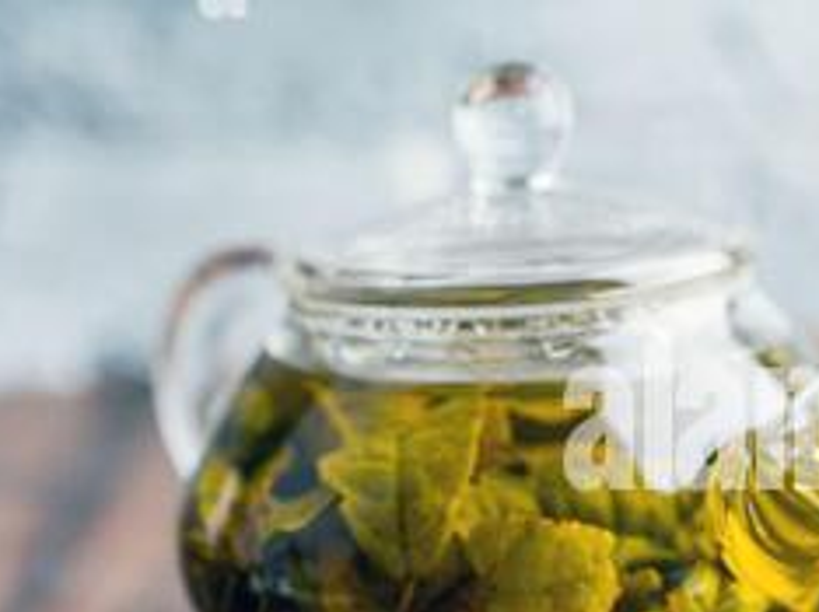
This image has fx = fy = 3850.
Quick one: depth of the glass teapot in cm? Digits only.
55.8

Quick one: depth of the teapot lid in cm? Digits only.
58.5

Before I go further, how long is the teapot lid in cm? Digits only.
6.7

